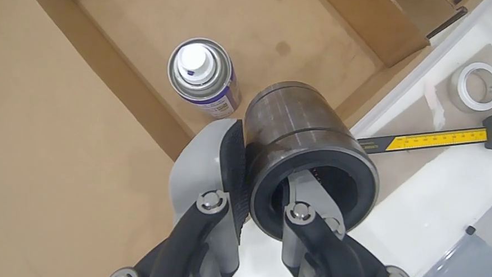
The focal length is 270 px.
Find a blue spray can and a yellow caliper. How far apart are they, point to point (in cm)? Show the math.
Blue spray can: at (203, 73), depth ≈ 16.8 cm
Yellow caliper: at (468, 137), depth ≈ 26.1 cm
Difference in the image plane ≈ 25.2 cm
Depth difference = 26.1 − 16.8 = 9.3 cm
Straight-line distance = √(difference in the image plane² + depth difference²) = √(25.2² + 9.3²) = 26.9 cm
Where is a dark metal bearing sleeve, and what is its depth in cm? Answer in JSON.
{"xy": [303, 148], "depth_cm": 10.9}
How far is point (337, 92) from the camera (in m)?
0.273
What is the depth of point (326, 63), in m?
0.273
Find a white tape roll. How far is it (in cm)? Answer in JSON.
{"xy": [479, 86], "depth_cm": 27.0}
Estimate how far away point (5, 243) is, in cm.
26.1
